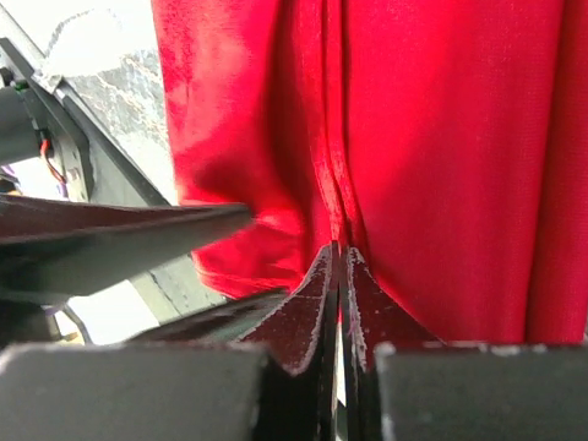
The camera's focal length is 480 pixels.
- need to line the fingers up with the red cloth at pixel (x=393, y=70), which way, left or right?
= right
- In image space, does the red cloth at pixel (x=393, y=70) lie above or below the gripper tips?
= above
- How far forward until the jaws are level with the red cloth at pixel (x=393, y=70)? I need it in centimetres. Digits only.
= 1.7
